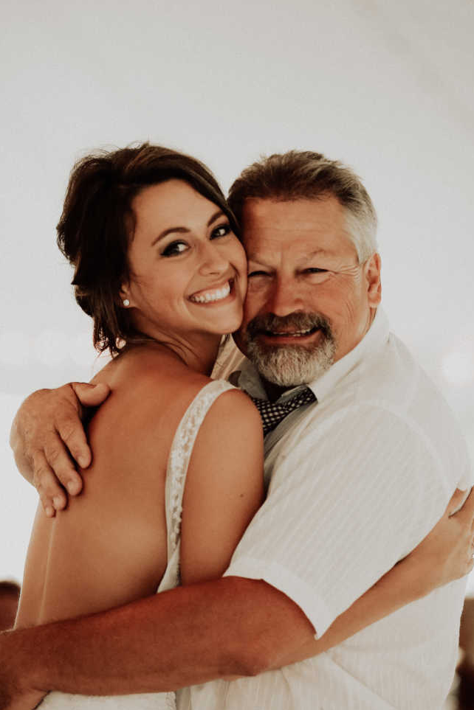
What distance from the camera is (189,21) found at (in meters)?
4.93

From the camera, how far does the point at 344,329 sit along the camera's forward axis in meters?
2.00

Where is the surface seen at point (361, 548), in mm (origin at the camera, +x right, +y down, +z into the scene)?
(195, 303, 1559)

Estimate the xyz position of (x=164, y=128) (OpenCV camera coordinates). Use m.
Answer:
(-0.42, -1.31, 5.61)

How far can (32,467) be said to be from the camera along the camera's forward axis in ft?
6.11

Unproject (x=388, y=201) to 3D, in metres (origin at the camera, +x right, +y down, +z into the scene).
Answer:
(0.90, -0.91, 5.81)

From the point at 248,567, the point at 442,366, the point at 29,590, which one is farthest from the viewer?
the point at 442,366

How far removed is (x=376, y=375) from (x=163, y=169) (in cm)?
58

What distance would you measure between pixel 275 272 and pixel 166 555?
0.67 m

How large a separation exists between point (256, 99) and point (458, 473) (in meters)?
3.93

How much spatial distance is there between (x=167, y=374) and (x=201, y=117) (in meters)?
3.98

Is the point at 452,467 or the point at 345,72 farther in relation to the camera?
the point at 345,72

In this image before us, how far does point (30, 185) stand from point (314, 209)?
394cm

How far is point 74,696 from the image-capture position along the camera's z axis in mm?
1652

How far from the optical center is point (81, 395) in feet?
6.00

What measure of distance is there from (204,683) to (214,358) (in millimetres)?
718

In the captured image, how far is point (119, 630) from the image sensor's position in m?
1.55

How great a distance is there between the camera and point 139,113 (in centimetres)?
545

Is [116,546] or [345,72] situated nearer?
[116,546]

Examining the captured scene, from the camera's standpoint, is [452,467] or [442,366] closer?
[452,467]

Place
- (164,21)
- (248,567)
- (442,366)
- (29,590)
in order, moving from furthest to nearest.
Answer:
(442,366) → (164,21) → (29,590) → (248,567)

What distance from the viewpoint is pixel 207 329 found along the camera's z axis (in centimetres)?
196

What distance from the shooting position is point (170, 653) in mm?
1501
